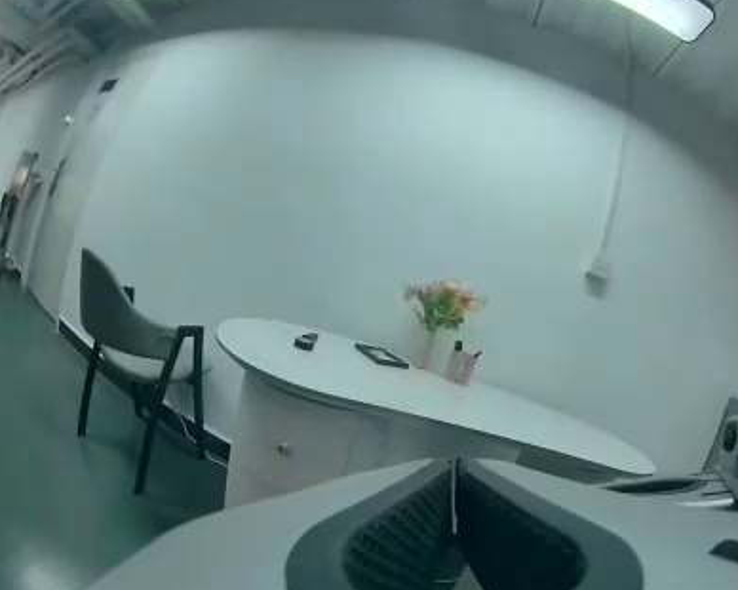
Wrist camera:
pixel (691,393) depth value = 76.6 cm
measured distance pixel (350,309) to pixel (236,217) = 70.8 cm
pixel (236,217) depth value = 134.8 cm
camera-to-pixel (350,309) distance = 116.5 cm
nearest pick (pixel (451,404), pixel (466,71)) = pixel (451,404)
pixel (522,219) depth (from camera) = 103.2 cm
